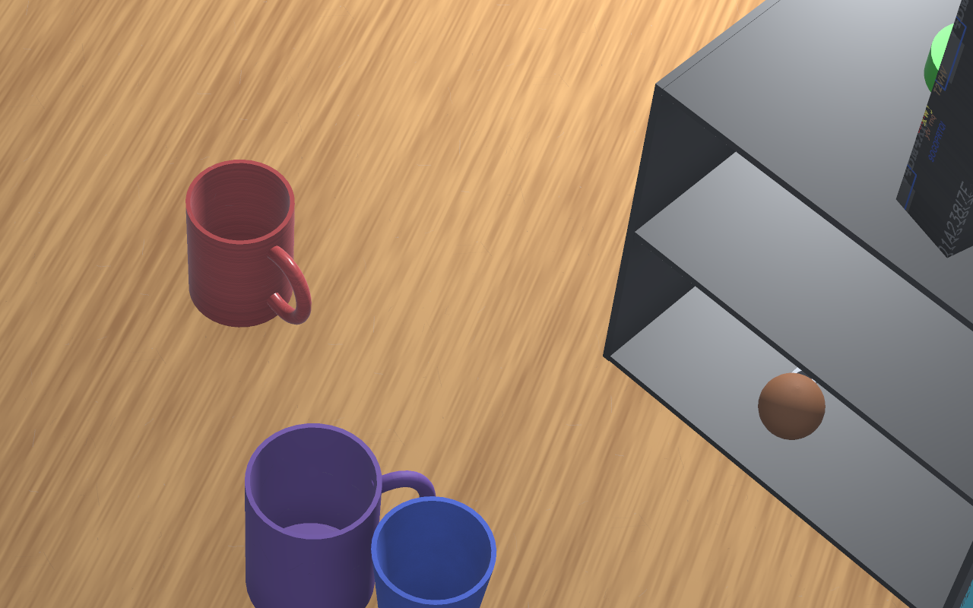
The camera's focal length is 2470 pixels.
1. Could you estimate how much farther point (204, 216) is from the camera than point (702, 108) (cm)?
Approximately 21 centimetres.
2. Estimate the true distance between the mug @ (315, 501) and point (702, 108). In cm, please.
Approximately 34 centimetres.
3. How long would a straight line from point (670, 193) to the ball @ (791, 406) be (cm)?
Approximately 16 centimetres.
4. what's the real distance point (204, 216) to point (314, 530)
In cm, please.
Approximately 23 centimetres.
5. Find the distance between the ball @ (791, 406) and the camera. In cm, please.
Approximately 156 centimetres.
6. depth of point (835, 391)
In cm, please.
Approximately 145 centimetres.
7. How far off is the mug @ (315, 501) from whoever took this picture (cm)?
Approximately 151 centimetres.
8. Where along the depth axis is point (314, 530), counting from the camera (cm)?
Approximately 153 centimetres.
